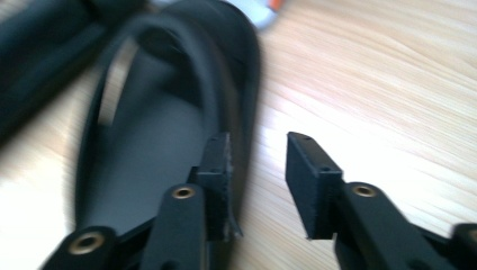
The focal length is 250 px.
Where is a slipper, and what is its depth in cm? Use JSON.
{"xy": [186, 99], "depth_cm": 20.2}
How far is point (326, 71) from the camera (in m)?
0.210
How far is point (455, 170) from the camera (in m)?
0.166
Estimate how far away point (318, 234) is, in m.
0.076
